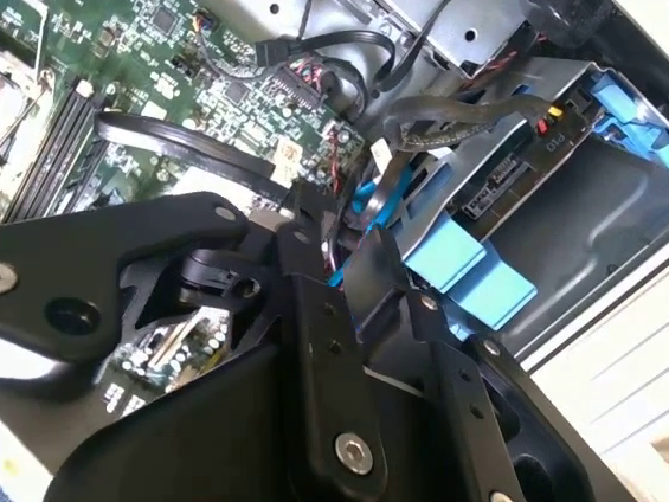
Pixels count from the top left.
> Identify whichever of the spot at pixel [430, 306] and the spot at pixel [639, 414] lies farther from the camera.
spot at pixel [639, 414]
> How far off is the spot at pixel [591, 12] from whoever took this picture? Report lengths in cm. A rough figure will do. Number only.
17
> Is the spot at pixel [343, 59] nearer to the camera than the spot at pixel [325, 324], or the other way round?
spot at pixel [325, 324]
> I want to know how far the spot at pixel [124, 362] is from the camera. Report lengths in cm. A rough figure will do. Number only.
39
